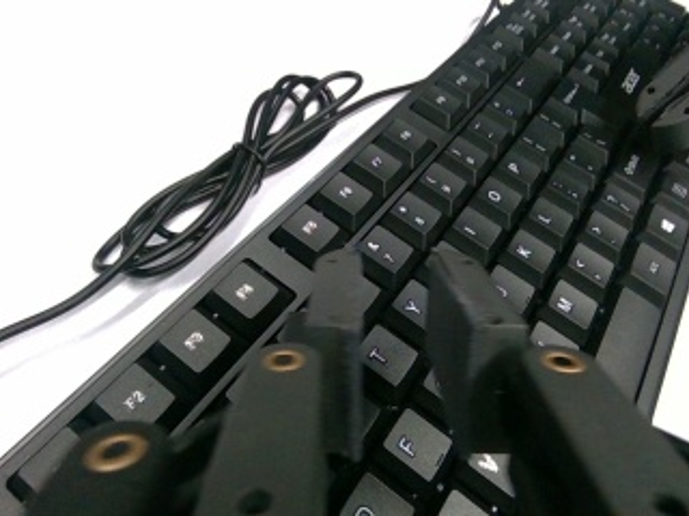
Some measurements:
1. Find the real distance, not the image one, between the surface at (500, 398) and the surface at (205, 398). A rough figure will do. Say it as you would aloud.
seventy-four millimetres
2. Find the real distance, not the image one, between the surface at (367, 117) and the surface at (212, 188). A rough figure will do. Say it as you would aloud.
seventy-nine millimetres
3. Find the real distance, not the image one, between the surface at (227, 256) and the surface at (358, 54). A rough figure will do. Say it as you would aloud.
one hundred forty-four millimetres
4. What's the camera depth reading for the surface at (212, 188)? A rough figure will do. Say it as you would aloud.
one hundred seventy millimetres
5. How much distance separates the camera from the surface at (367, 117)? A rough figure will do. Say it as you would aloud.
two hundred eight millimetres
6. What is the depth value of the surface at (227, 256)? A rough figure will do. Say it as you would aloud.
one hundred thirty-nine millimetres
